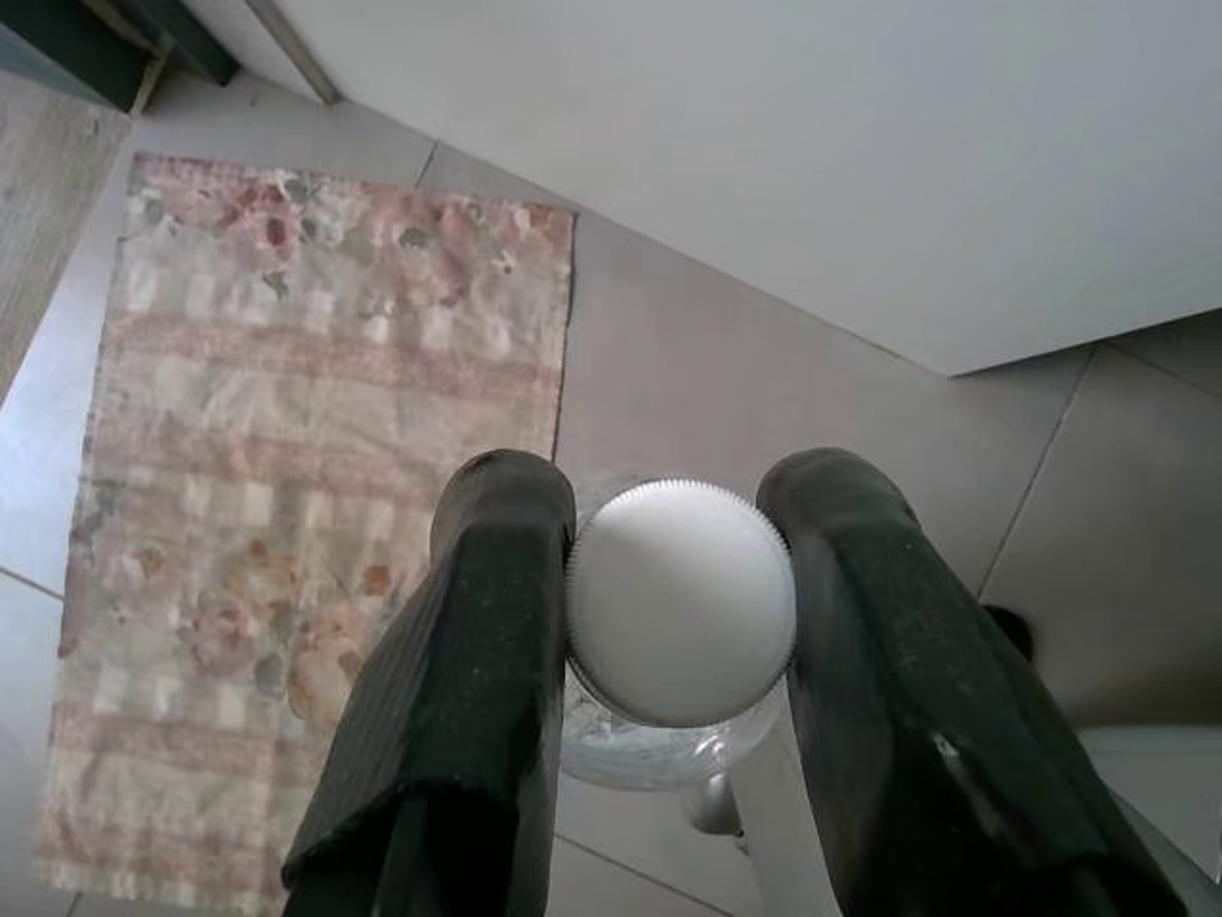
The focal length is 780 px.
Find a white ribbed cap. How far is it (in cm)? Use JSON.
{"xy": [680, 577], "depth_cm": 8.3}
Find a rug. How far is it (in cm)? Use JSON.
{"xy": [319, 339], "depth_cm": 66.0}
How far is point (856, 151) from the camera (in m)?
0.366
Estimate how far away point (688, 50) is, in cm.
34.8
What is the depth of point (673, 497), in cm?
8.7
